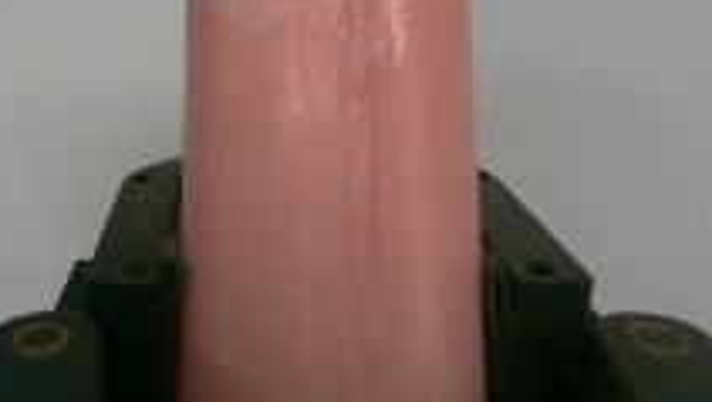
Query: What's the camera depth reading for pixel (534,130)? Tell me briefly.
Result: About 16 centimetres from the camera.
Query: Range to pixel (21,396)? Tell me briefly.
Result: 6 centimetres, roughly.
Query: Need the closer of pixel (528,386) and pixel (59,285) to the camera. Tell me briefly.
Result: Pixel (528,386), it seems.
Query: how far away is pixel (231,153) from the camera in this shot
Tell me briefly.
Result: It's about 7 centimetres away.
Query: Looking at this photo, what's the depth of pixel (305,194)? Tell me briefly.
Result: I'd say 7 centimetres.
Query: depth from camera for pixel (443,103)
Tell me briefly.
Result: About 8 centimetres.
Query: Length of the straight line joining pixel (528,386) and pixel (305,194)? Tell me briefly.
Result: 3 centimetres or so.
